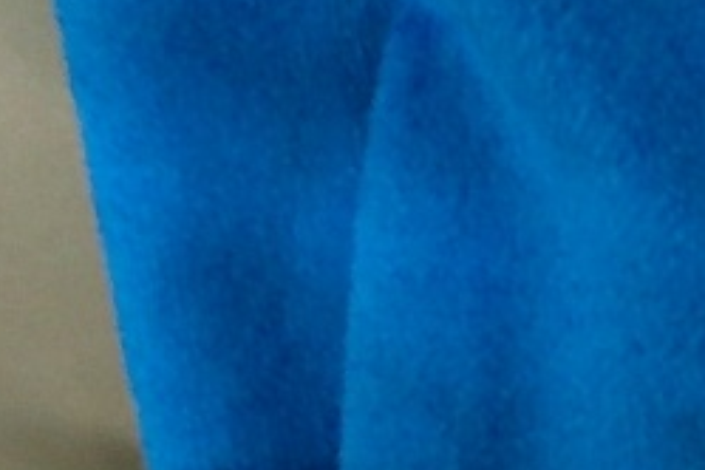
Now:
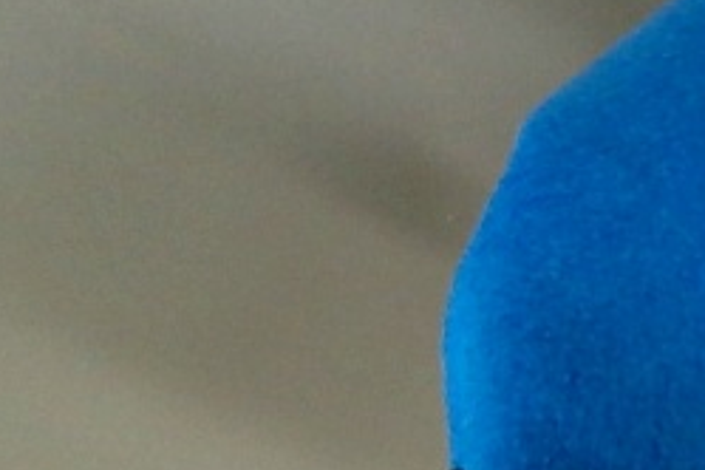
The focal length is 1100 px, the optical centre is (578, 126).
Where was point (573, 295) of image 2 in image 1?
moved
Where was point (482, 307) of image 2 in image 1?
moved
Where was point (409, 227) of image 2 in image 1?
out of view
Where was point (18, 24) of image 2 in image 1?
out of view
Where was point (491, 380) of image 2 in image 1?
moved
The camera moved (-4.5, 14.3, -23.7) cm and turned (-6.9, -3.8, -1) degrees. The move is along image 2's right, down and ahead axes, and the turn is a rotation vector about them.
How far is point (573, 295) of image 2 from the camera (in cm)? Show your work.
Match in image 1: it moved, so can't triangulate
Estimated depth: about 13.9 cm
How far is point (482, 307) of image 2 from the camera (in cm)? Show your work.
Match in image 1: it moved, so can't triangulate
Estimated depth: about 13.9 cm
